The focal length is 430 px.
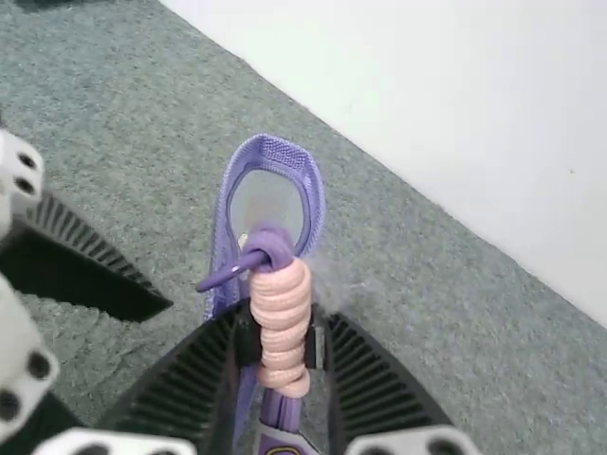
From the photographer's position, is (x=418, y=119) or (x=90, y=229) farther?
(x=418, y=119)

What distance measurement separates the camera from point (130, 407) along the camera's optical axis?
79 millimetres

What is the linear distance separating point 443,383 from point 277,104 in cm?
38.0

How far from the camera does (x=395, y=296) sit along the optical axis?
0.44 metres

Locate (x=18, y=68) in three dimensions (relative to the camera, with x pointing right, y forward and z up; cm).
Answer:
(-30.5, 44.2, 16.5)

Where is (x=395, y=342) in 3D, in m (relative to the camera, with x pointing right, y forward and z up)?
(0.079, 0.410, -0.110)

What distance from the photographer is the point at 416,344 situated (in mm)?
417

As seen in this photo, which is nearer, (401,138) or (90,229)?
(90,229)

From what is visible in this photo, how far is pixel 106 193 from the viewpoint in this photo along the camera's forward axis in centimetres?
39.4

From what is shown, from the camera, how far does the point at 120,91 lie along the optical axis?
47.2 centimetres

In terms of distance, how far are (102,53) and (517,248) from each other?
1.799 ft

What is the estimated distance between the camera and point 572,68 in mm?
391

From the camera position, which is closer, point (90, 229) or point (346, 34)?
point (90, 229)

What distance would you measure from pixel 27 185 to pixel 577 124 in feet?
1.50

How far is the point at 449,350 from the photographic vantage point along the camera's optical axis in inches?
16.81

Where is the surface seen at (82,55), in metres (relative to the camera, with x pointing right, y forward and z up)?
(-0.259, 0.484, 0.195)

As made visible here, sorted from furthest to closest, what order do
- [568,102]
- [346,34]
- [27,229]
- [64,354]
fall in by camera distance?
[346,34]
[568,102]
[64,354]
[27,229]

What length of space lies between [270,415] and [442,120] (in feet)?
1.43

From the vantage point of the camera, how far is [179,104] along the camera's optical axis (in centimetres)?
49.1

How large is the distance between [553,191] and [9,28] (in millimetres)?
626

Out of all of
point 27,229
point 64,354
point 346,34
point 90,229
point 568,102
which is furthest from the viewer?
point 346,34

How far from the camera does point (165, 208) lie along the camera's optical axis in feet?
1.33

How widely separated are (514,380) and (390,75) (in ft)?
1.15
